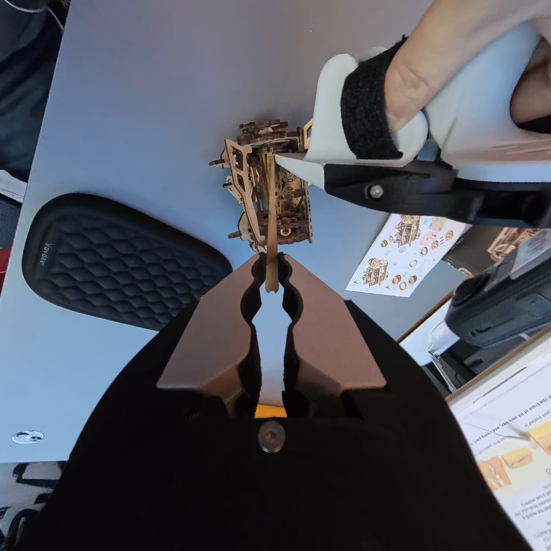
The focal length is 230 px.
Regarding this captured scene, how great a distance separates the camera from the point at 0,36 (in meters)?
0.193

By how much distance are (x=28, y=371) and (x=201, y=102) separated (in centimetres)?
36.4

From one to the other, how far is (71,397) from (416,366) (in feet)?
1.441

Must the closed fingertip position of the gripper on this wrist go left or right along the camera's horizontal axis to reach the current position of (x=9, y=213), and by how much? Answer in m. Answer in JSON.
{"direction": "left", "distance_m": 0.329}

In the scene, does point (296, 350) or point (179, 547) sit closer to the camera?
point (179, 547)

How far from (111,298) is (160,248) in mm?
77

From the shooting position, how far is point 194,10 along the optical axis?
159mm

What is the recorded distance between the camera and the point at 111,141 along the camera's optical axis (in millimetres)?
185

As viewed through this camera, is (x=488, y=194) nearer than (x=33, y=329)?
Yes

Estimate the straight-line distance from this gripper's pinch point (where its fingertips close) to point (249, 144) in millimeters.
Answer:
80

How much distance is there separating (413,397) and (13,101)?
427 millimetres

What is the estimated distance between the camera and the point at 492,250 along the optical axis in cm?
31.9

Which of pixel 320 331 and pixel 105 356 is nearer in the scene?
pixel 320 331

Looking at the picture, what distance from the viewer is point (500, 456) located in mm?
344

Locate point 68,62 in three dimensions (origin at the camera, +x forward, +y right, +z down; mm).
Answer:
(156, -140, -144)

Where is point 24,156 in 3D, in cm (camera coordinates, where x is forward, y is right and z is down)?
(28.8, -31.2, -14.8)

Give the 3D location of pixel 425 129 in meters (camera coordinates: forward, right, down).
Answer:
(0.102, 0.066, -0.064)

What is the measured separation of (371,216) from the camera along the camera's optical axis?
11.59 inches

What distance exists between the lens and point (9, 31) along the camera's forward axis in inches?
7.67

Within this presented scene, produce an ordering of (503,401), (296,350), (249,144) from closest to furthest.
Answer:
1. (296,350)
2. (249,144)
3. (503,401)

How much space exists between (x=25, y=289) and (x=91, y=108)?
185 mm

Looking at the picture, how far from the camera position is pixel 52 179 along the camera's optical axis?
0.188 m

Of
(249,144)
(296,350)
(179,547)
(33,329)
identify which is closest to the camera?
(179,547)

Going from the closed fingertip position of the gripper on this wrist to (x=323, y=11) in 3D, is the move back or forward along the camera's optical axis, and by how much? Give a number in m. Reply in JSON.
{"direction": "forward", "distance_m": 0.024}

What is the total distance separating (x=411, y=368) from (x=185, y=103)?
0.231 m

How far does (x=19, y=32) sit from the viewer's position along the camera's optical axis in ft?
0.665

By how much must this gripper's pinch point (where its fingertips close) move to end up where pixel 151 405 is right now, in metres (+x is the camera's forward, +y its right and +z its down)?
(-0.094, -0.030, 0.047)
